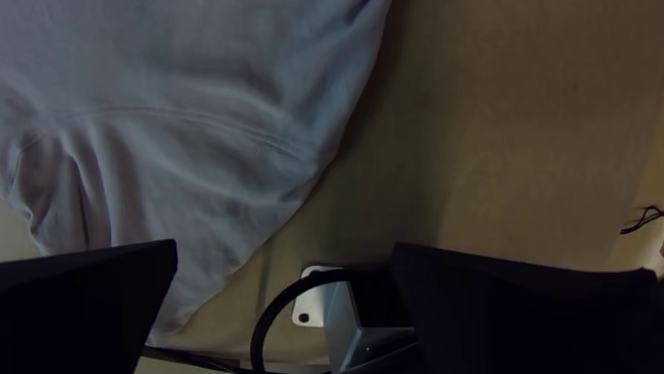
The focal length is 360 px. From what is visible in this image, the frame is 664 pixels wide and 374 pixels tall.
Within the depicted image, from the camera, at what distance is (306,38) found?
0.523 ft

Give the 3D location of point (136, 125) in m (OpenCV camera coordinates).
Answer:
(-0.104, -0.032, 0.166)

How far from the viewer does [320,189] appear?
20.0cm

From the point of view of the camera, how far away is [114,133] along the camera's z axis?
166 millimetres

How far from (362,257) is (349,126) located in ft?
0.287

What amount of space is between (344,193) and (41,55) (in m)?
0.195

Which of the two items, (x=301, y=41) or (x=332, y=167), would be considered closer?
(x=301, y=41)

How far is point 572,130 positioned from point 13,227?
411mm

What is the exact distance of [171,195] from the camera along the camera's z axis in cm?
18.7

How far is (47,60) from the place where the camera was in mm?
140

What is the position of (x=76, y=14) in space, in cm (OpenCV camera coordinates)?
(-13.2, -9.0, 13.4)

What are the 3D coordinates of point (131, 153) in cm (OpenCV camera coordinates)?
(-11.0, -1.8, 17.2)

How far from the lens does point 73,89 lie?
0.494 ft

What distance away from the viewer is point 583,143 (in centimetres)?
21.7

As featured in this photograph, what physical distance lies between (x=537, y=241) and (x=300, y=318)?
194 mm

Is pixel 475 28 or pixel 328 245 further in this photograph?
pixel 328 245

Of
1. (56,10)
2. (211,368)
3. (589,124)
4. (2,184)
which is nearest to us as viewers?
(56,10)

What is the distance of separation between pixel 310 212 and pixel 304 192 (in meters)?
0.017

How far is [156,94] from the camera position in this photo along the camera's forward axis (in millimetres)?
161

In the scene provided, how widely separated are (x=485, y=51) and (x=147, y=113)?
0.624ft

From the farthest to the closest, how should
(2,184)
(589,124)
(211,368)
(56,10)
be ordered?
(211,368) > (589,124) > (2,184) > (56,10)

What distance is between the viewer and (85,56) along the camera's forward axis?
145mm

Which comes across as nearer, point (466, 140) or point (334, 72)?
point (334, 72)
